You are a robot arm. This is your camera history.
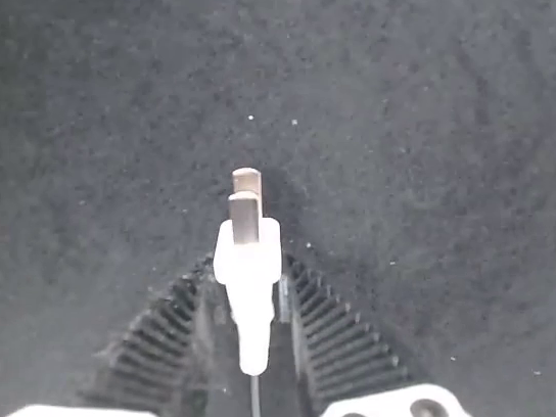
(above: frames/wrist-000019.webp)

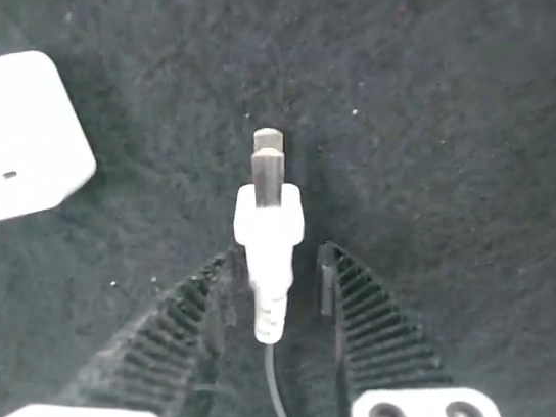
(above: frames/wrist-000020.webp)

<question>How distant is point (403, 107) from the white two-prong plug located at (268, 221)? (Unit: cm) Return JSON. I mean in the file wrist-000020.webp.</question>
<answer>{"answer_cm": 4.0}</answer>
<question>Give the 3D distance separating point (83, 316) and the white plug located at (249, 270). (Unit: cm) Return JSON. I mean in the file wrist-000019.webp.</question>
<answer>{"answer_cm": 5.1}</answer>
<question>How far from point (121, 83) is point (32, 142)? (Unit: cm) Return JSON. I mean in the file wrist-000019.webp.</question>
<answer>{"answer_cm": 2.6}</answer>
